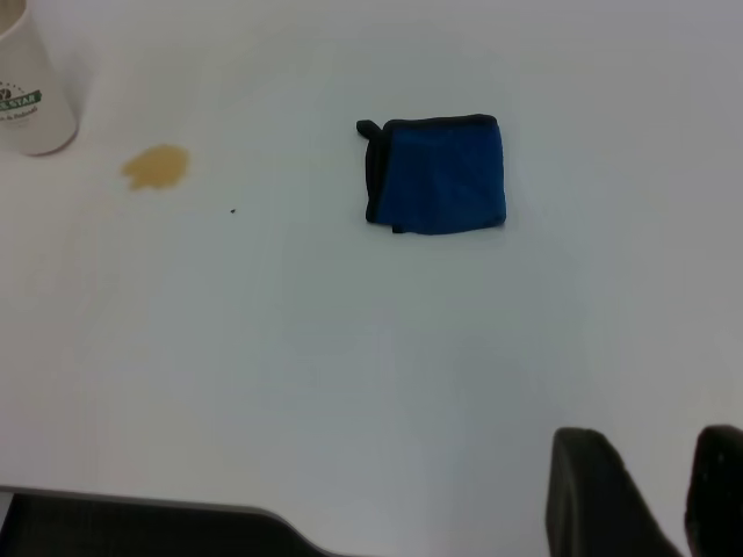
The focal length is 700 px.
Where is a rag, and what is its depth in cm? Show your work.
Location: (441, 175)
Edges: (366, 179), (503, 172)
Size in pixels = √((503 - 366)² + (179 - 172)²) = 137 px
Real size ≈ 11.4 cm
Depth = focal length · real size / size in pixels = 700 · 11.4 / 137 = 58.2 cm
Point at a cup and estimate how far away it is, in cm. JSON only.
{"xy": [30, 98], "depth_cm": 55.9}
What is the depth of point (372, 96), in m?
0.647
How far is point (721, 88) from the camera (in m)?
0.637
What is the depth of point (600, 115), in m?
0.627
